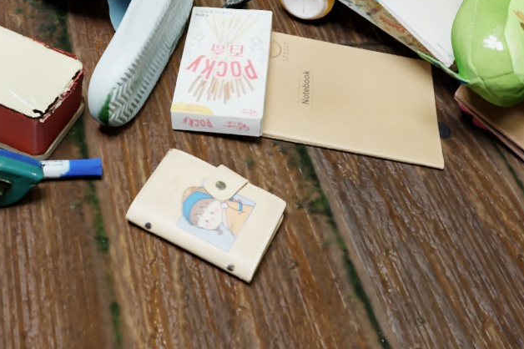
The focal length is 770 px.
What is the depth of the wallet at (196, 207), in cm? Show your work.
Endpoints: (148, 178), (271, 242)
Physical span ~ 11.6 cm
Span in the image = sqrt((271 - 148)**2 + (242 - 178)**2) = 139 px
Depth = focal length * physical span / span in the image = 770 * 11.6 / 139 = 64.3 cm
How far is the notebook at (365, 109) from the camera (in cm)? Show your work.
Endpoints: (267, 86), (437, 117)
Physical span ~ 17.6 cm
Span in the image = sqrt((437 - 267)**2 + (117 - 86)**2) = 173 px
Depth = focal length * physical span / span in the image = 770 * 17.6 / 173 = 78.3 cm
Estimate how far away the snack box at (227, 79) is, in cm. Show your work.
Endpoints: (223, 8), (223, 134)
Physical span ~ 12.4 cm
Span in the image = 134 - 8 = 126 px
Depth = focal length * physical span / span in the image = 770 * 12.4 / 126 = 75.8 cm
